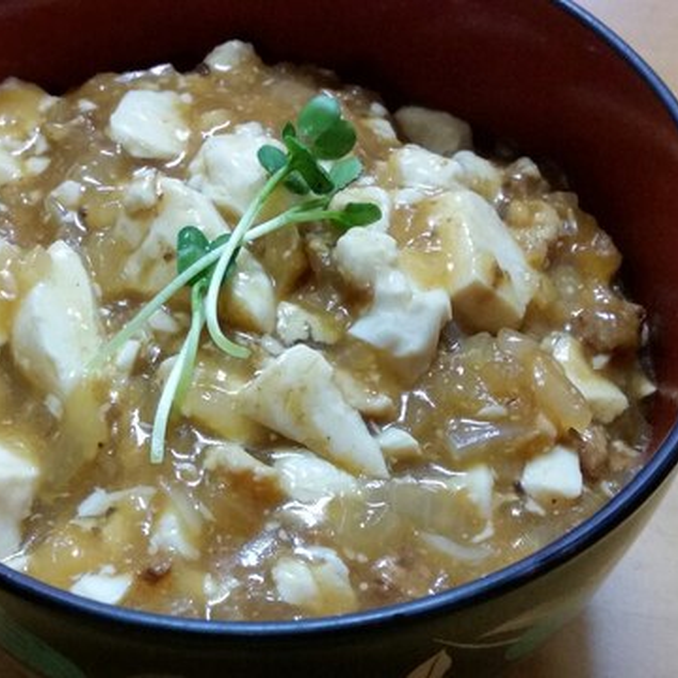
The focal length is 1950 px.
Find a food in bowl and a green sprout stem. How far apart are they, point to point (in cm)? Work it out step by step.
Food in bowl: pixel (307, 375), depth ≈ 29.7 cm
Green sprout stem: pixel (196, 270), depth ≈ 30.5 cm
Gap across the image ≈ 2.4 cm
Depth gap = 30.5 - 29.7 = 0.8 cm
Distance = √(gap across the image² + depth gap²) = √(2.4² + 0.8²) = 2.5 cm
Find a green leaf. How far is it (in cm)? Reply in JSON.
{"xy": [191, 249], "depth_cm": 30.7}
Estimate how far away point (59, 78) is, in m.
0.365
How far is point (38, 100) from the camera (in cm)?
35.6
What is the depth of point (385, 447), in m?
0.300
